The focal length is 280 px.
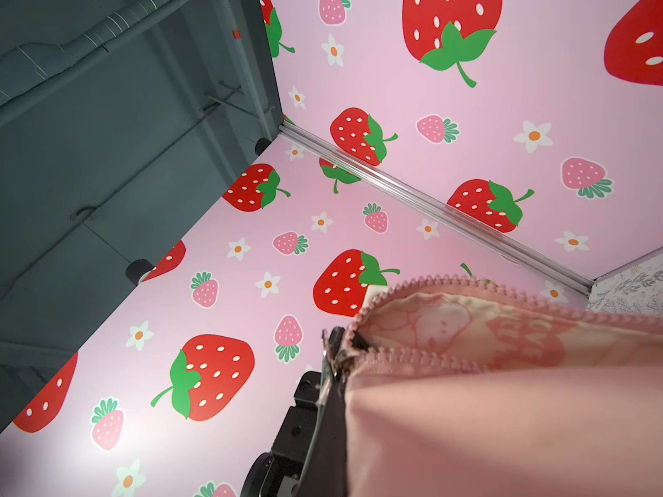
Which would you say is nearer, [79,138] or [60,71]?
[60,71]

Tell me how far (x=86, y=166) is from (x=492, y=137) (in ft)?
9.62

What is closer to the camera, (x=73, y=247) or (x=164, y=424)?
(x=164, y=424)

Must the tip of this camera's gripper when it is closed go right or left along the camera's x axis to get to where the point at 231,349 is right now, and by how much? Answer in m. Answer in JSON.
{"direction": "left", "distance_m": 0.234}

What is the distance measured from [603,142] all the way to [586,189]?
9.6 cm

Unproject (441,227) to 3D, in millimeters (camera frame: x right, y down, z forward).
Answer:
(310, -56, 758)

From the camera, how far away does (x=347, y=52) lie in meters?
0.61

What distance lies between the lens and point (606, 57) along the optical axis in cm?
35.8

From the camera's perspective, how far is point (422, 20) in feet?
1.53

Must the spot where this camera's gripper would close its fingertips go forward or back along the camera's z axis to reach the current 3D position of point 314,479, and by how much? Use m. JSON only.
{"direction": "back", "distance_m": 0.036}

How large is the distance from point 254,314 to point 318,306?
0.15m

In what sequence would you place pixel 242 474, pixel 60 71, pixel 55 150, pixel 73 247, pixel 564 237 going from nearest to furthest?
pixel 242 474 → pixel 564 237 → pixel 60 71 → pixel 55 150 → pixel 73 247

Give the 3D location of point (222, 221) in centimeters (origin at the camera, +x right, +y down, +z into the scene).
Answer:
(-30.9, -7.2, 81.4)

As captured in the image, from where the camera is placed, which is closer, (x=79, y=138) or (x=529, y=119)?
(x=529, y=119)

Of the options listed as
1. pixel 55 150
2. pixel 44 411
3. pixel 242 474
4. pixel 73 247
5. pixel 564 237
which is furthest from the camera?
pixel 73 247

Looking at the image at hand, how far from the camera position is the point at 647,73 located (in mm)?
344

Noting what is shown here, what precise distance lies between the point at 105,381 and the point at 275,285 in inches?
16.18

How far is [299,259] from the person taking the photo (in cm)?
74.5

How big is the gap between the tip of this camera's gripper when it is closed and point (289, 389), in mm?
581

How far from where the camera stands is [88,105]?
2.17 meters

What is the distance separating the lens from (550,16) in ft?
1.20

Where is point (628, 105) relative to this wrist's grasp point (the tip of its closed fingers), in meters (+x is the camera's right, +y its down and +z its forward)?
(0.433, -0.245, 0.283)

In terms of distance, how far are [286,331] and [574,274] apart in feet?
2.33

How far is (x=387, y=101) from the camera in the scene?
0.63m

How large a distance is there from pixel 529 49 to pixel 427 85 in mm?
182

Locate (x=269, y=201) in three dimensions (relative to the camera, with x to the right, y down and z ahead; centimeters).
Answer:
(-17.9, -12.9, 83.3)

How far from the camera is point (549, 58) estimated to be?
15.63 inches
